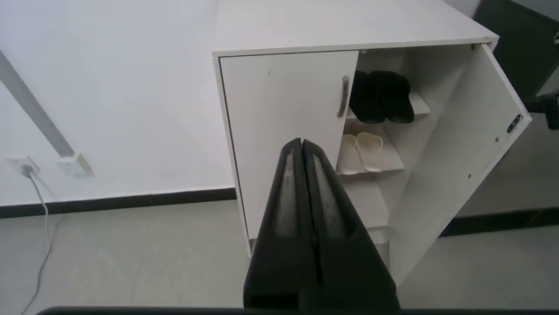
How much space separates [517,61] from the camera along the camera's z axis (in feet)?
2.162

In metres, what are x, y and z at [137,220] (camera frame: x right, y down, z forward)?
(-0.558, 0.232, 1.130)

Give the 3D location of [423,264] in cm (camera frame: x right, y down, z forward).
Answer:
(52.8, 38.1, 105.8)

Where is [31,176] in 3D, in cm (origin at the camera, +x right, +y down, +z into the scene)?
(-86.2, 5.4, 99.4)

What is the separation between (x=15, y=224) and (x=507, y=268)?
6.189ft

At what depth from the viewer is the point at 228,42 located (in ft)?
1.623

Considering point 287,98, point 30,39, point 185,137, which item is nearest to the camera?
point 287,98

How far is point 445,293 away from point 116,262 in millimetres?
1164

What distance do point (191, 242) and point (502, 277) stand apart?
115.3 cm

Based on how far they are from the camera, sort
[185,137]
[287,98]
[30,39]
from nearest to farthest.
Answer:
1. [287,98]
2. [30,39]
3. [185,137]

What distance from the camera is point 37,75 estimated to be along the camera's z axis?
0.757 metres

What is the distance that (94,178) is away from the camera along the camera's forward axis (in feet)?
3.400

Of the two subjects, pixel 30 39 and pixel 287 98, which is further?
pixel 30 39

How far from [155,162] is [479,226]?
1.274 meters

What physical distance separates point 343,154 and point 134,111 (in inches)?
25.29

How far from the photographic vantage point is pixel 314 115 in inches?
23.48

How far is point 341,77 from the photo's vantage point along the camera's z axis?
53.8 cm

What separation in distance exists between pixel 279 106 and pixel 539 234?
1271mm

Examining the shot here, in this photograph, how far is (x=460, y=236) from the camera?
1139 mm

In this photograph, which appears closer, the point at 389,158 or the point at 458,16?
the point at 458,16

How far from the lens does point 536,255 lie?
1114 mm

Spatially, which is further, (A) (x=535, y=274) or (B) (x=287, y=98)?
(A) (x=535, y=274)

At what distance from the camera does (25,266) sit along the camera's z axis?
102.3 cm
